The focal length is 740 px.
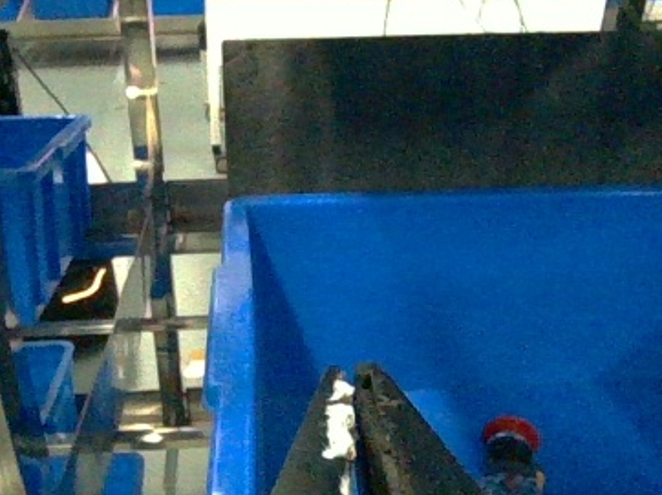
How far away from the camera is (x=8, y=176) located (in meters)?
0.665

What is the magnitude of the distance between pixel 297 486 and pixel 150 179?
915 mm

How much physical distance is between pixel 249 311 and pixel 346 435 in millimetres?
300

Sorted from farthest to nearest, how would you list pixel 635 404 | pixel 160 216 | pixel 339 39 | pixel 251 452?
pixel 160 216 → pixel 635 404 → pixel 339 39 → pixel 251 452

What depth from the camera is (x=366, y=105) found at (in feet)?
1.677

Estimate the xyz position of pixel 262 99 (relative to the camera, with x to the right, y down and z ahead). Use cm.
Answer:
(-4.7, -10.0, 50.0)

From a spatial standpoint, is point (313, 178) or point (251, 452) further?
point (313, 178)

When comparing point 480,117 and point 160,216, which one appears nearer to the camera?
point 480,117

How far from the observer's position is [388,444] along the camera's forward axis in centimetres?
8.2

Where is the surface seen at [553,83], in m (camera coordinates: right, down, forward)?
(0.154, -0.115, 0.524)

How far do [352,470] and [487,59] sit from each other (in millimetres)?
462

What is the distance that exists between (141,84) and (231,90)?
0.464 m

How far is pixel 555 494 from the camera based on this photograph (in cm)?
49.4

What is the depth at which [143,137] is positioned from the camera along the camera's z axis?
0.948 metres

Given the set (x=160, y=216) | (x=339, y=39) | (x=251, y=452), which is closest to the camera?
(x=251, y=452)

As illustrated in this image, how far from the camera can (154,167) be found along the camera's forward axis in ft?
3.162

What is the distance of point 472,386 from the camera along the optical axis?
58.8 cm

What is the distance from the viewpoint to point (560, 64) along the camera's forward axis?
0.520 metres

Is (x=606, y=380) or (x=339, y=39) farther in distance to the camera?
(x=606, y=380)

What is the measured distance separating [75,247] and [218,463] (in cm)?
65.1

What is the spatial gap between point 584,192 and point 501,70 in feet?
0.347

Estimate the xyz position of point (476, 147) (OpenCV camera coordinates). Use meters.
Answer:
(0.102, -0.071, 0.533)

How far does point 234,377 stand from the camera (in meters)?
0.327
